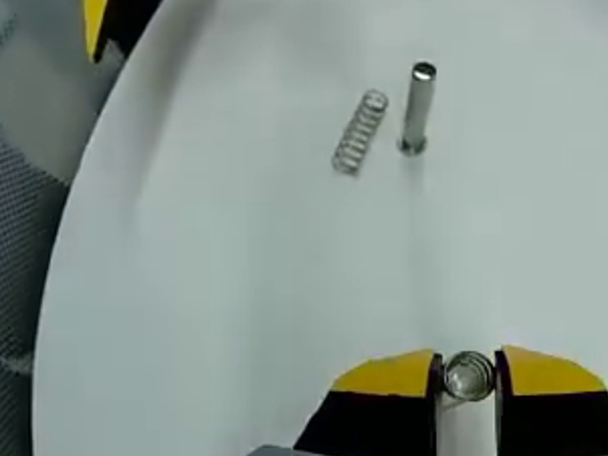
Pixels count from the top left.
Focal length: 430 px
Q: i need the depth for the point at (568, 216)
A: 197mm or so.
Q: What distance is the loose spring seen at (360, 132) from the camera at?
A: About 234mm.
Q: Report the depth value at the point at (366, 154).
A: Around 232mm.
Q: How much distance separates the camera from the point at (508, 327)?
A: The point at (508, 327) sits about 177mm away.
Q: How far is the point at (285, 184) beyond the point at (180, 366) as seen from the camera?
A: Looks like 37mm.
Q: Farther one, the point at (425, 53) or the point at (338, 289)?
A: The point at (425, 53) is further.
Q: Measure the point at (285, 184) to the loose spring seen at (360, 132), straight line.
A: About 52mm, straight-line.
